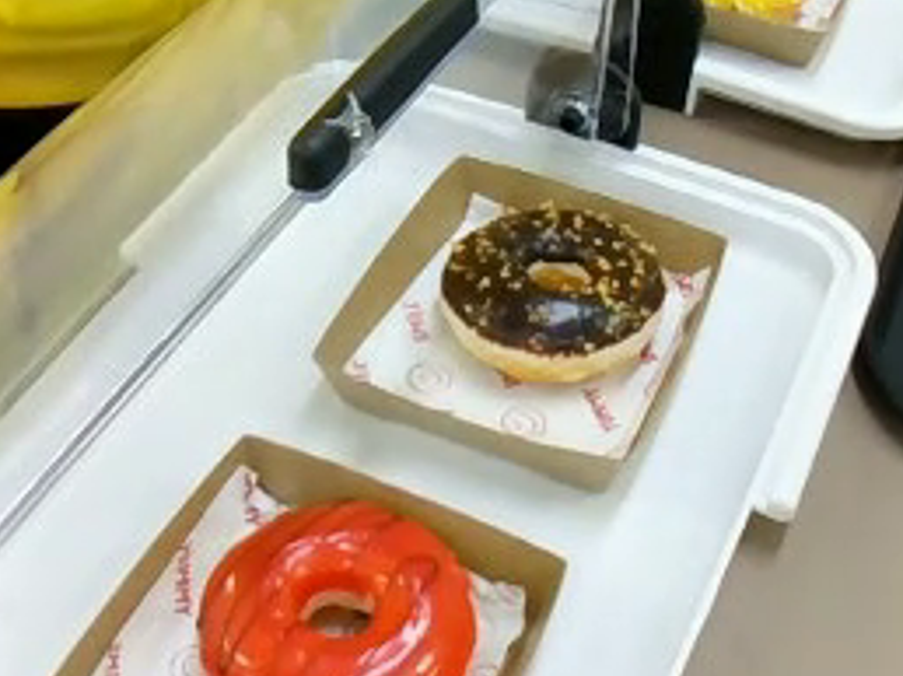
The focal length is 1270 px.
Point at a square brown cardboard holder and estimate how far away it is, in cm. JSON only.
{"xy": [684, 246], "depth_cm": 55.4}
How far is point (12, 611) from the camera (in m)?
0.45
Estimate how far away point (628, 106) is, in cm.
57.1
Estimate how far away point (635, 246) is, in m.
0.54
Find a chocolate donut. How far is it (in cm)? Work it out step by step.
Position in the image: (554, 292)
Endpoints: (442, 292), (663, 292)
Span in pixels = 663 - 442 = 221 px
Physical span ≈ 9.2 cm
Depth = focal length * physical span / span in pixels = 1270 * 9.2 / 221 = 52.9 cm
